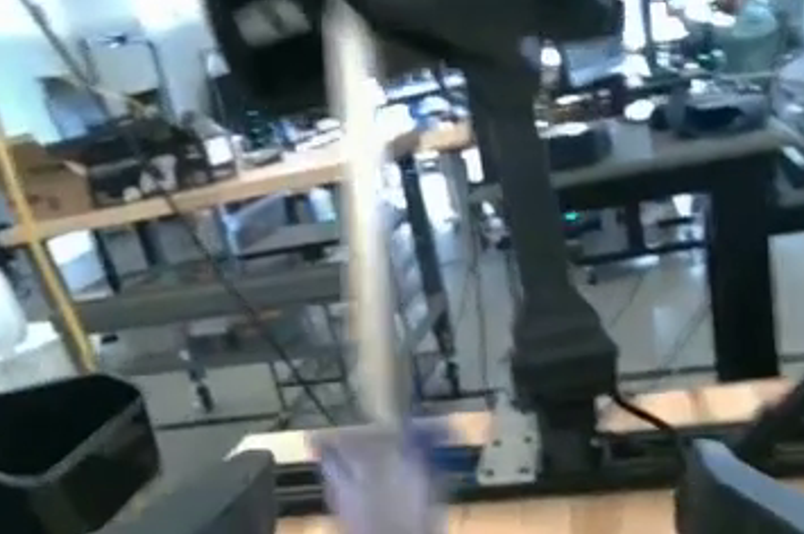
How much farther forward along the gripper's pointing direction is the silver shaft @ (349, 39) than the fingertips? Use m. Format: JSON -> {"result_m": 0.070}
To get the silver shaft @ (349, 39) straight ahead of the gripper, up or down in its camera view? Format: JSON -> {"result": "up"}
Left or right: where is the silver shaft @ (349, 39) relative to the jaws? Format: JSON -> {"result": "left"}
